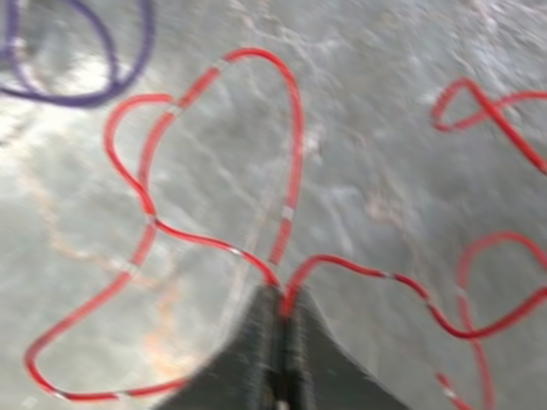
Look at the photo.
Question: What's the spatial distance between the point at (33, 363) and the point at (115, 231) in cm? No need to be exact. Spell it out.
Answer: five centimetres

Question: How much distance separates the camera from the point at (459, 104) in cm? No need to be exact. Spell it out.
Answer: eighteen centimetres

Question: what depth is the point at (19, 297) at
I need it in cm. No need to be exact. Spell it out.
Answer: nineteen centimetres

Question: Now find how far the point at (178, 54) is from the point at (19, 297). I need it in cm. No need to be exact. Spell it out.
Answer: nine centimetres

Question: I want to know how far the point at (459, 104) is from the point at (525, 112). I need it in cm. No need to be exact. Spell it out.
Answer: two centimetres

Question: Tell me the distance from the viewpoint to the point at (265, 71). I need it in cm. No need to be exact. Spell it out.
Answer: eighteen centimetres

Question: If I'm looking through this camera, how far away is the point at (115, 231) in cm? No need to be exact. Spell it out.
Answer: nineteen centimetres

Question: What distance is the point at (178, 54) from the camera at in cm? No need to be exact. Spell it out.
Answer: eighteen centimetres

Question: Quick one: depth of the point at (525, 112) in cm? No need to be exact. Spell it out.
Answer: eighteen centimetres

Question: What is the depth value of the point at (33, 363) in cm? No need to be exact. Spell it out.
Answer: nineteen centimetres

